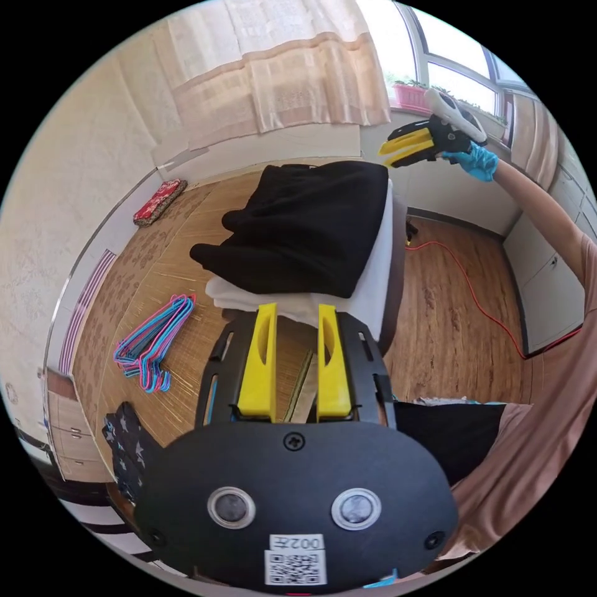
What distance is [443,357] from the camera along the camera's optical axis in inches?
27.41

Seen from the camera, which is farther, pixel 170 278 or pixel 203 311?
pixel 170 278

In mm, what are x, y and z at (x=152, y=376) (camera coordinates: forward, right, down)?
(330, -384, 190)

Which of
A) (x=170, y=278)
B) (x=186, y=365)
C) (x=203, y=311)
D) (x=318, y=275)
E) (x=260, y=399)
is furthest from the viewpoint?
(x=170, y=278)

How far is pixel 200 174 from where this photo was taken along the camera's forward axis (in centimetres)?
104.8

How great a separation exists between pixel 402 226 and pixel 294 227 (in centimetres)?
17.5

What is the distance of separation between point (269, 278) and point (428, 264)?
3.747ft

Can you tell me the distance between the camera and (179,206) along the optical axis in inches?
37.95

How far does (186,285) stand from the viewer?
0.554 metres

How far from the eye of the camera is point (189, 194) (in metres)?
1.022

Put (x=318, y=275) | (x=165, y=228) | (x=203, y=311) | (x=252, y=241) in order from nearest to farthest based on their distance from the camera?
(x=318, y=275) < (x=252, y=241) < (x=203, y=311) < (x=165, y=228)

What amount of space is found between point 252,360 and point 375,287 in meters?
0.144

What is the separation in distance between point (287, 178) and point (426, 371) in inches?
37.36

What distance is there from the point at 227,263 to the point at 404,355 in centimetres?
86.5

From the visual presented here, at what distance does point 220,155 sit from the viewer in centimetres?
90.3

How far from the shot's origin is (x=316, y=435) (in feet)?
0.153

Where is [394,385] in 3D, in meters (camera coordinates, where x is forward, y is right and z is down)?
(0.711, 0.443, 0.392)

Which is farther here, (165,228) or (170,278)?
(165,228)

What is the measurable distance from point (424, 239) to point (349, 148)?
775mm

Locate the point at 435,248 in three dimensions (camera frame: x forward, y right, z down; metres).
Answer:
(0.968, 0.926, -0.374)

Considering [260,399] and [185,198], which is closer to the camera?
[260,399]

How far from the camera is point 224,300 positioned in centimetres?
24.0

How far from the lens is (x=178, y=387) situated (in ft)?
1.241
